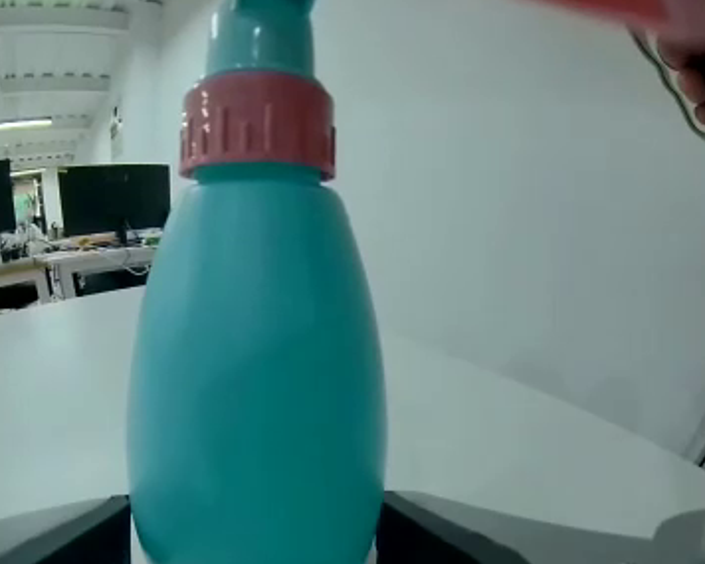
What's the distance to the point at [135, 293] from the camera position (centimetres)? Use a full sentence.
Looking through the camera, the point at [135, 293] is about 43.7 cm away.
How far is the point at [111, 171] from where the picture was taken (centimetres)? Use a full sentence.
The distance from the camera to the point at [111, 171] comes out to 120.5 cm.
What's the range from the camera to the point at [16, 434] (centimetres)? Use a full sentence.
The distance from the camera to the point at [16, 434] is 9.7 cm.
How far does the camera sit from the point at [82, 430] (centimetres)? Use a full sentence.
Judging by eye, the point at [82, 430] is 12.3 cm from the camera.
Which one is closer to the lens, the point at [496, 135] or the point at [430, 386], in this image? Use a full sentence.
Comparing how far the point at [496, 135] and the point at [430, 386] are from the camera, the nearer is the point at [430, 386].
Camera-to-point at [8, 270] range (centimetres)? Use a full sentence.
The depth at the point at [8, 270] is 73.2 cm.
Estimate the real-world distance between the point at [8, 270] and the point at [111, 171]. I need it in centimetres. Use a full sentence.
The estimated distance from the point at [111, 171] to the point at [8, 270] is 71.8 cm.
